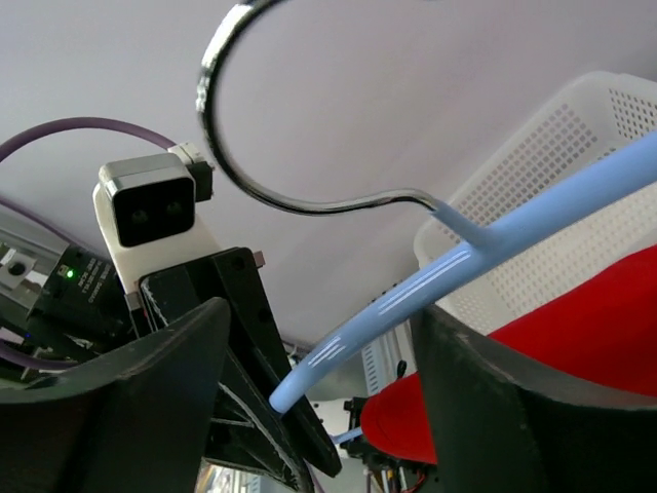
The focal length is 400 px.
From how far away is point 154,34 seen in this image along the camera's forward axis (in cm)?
47.4

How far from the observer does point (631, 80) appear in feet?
1.539

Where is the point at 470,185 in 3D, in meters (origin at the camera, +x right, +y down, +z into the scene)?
(0.216, -0.098, 0.610)

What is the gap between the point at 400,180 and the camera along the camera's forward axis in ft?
2.098

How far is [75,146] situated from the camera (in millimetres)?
564

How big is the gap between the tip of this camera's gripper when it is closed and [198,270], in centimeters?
9.3

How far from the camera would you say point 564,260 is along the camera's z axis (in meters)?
0.548

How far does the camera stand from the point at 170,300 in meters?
0.196

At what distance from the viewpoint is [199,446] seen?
0.117 m

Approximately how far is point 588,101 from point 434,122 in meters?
0.204

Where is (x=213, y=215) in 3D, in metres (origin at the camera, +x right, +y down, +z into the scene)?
(-0.188, -0.057, 0.656)

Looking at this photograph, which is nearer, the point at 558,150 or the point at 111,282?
the point at 111,282

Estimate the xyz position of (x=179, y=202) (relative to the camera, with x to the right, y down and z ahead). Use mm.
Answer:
(-79, -25, 213)

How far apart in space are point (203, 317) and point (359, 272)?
0.661 m

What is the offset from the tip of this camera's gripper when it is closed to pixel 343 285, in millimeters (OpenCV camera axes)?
(33, 49, 643)

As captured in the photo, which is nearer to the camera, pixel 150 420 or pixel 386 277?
pixel 150 420

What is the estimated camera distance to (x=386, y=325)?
0.130 m

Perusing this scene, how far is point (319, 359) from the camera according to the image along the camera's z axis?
0.479 feet

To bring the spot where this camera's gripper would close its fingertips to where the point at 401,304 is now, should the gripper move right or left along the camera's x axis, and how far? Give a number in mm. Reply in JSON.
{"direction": "right", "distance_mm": 27}

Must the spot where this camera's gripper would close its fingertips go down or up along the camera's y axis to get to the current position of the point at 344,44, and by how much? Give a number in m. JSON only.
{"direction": "up", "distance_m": 0.274}

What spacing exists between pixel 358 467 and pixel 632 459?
702 mm

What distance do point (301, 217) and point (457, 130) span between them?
0.276m

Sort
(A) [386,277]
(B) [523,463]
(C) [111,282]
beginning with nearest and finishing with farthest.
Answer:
1. (B) [523,463]
2. (C) [111,282]
3. (A) [386,277]

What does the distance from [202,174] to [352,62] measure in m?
0.369

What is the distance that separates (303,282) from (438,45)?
0.463 m

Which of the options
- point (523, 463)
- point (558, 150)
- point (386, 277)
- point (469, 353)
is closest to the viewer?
point (523, 463)

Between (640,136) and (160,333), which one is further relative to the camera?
(640,136)
